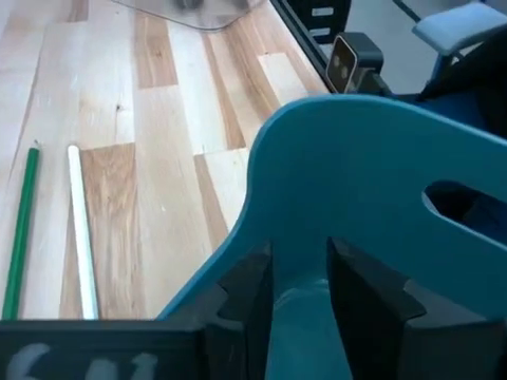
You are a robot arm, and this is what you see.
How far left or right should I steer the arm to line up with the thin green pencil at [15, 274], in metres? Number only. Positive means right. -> -0.158
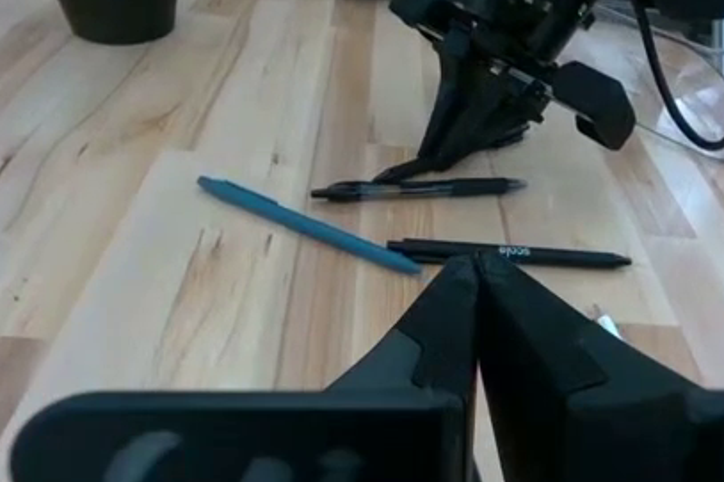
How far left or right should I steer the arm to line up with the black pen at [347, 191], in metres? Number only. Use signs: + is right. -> -0.055
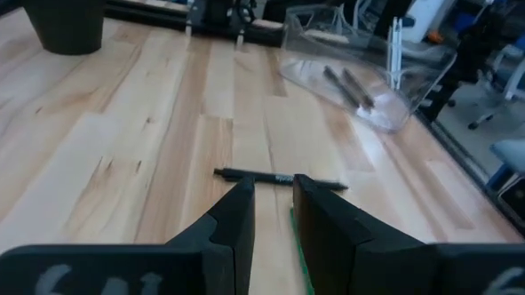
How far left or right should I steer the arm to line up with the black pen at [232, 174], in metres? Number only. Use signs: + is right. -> -0.025
